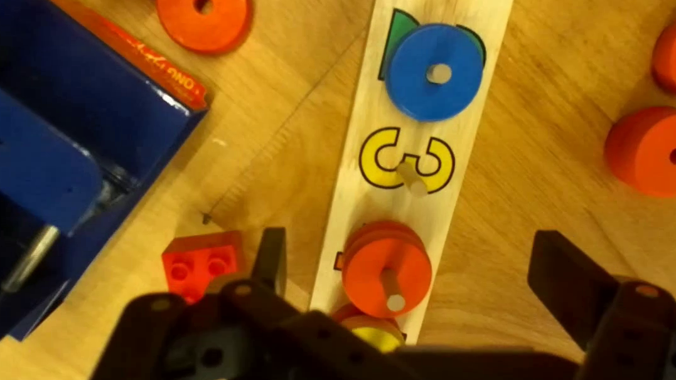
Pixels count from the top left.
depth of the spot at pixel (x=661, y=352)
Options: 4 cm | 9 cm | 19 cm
9 cm
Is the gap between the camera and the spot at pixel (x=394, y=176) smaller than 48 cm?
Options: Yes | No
Yes
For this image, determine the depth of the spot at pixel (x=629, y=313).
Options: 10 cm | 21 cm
10 cm
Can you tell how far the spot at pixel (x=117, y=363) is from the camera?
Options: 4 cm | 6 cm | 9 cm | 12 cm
9 cm
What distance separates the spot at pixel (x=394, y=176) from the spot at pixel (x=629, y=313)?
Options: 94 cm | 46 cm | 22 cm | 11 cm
11 cm
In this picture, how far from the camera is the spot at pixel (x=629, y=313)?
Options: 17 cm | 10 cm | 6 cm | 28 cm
10 cm
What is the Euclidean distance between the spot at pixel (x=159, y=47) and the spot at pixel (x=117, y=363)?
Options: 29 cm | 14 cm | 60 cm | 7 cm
14 cm
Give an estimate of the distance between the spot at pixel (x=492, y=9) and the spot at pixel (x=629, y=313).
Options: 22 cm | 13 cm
13 cm
